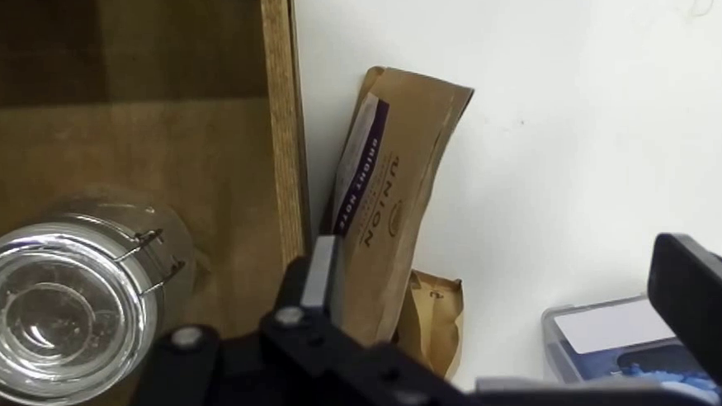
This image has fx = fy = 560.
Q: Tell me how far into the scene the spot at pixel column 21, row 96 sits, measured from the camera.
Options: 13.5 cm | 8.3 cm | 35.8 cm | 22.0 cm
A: 35.8 cm
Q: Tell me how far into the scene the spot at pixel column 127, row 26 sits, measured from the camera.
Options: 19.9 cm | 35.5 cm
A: 35.5 cm
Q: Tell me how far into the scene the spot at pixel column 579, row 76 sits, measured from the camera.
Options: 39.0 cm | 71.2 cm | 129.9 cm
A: 39.0 cm
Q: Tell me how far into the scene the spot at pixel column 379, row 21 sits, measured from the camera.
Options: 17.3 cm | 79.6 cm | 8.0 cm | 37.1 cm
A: 37.1 cm
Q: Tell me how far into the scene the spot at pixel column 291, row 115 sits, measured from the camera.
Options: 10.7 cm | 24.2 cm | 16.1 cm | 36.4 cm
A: 24.2 cm
